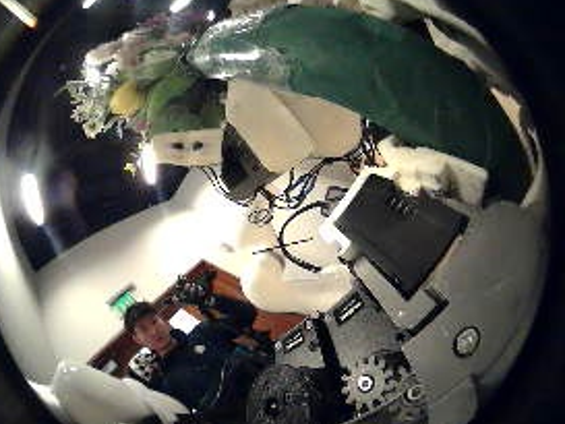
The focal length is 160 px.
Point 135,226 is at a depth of 5.6ft.
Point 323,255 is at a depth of 7.0ft.
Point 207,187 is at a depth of 8.9ft.
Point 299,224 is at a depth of 7.5ft.
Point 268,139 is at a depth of 0.4ft.
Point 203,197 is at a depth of 8.6ft.
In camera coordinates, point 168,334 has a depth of 1.5ft.
